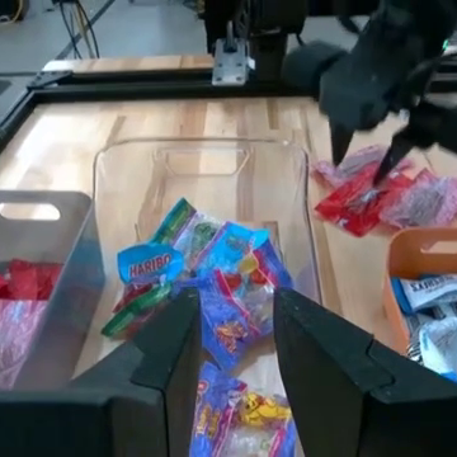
<question>Where, right or left, would the orange tray at x=438, y=251 be in a top-bottom flipped copy of the picture?</question>
<answer>right</answer>
<question>Is it false that the red packet at x=356, y=202 sits left of the photo's centre?</question>
<answer>yes</answer>
